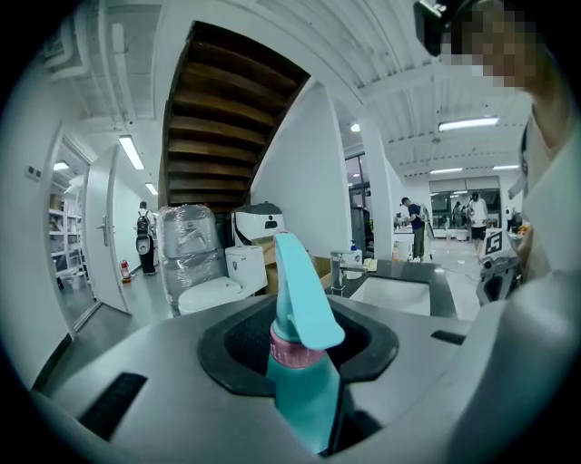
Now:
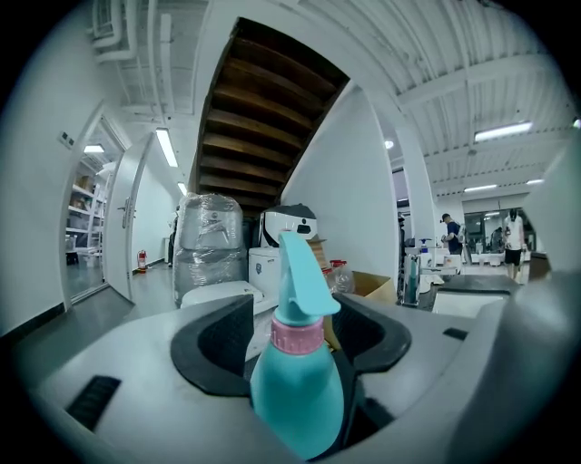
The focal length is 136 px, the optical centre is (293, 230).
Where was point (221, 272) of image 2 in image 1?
[205, 272]
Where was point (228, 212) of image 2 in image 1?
[201, 219]
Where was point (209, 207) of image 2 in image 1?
[184, 218]
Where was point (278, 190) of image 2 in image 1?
[246, 185]
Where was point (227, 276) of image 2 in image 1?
[210, 275]
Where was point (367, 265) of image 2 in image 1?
[326, 251]
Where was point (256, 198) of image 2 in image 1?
[226, 195]
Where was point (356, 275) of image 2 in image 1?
[318, 261]
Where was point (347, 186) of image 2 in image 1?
[307, 182]
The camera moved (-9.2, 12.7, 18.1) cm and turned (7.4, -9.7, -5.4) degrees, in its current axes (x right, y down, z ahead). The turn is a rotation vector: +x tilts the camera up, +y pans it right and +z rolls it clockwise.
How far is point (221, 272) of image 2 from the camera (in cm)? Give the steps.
Match in image 1: (205, 272)
Lens distortion: too large to triangulate
Estimated depth ≈ 90.8 cm
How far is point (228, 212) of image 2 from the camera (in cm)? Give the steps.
Match in image 1: (201, 219)
Lens distortion: too large to triangulate
Estimated depth ≈ 101.7 cm
